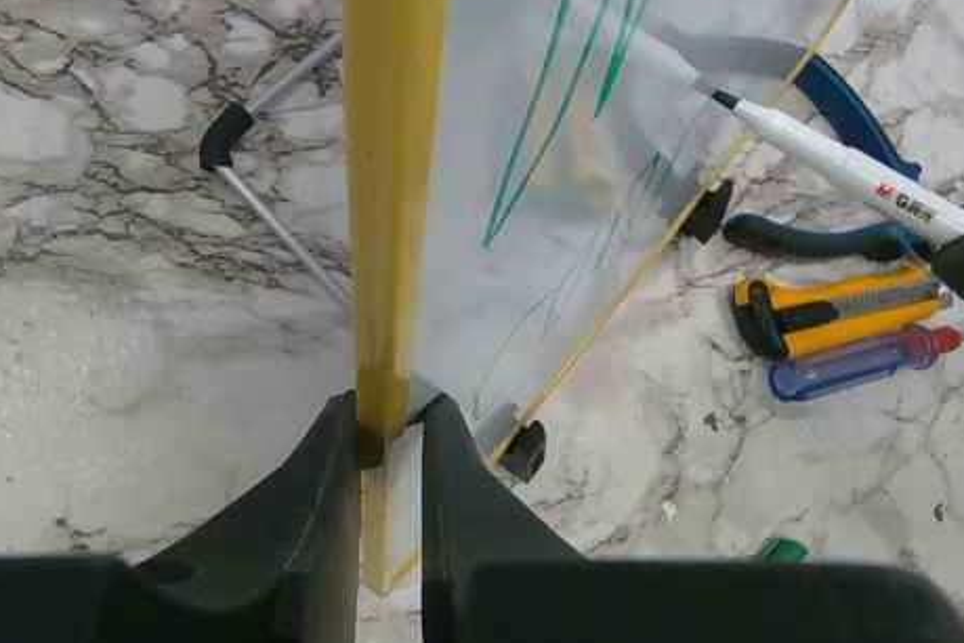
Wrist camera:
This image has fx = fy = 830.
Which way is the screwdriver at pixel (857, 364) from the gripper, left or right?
Right

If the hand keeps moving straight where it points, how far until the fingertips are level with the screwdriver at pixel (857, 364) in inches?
5.9 in

